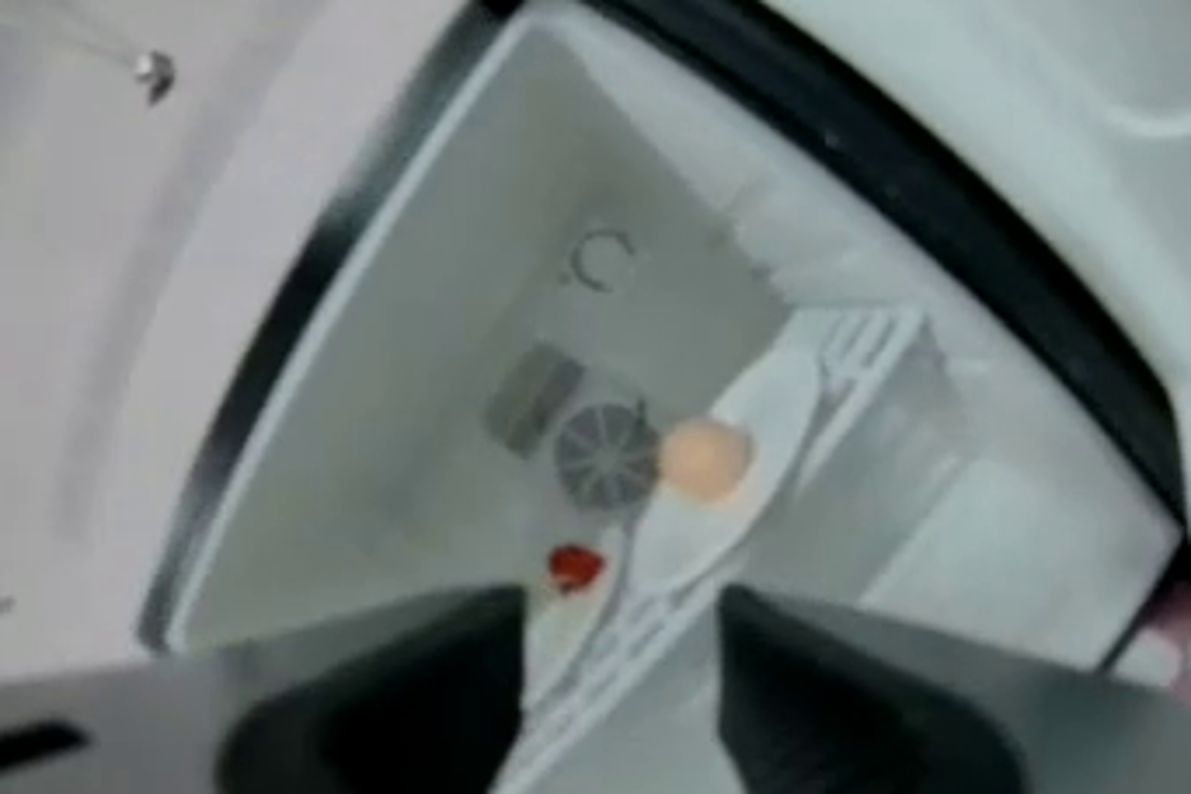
How far should the jaws open to grab the egg? 4.1 centimeters
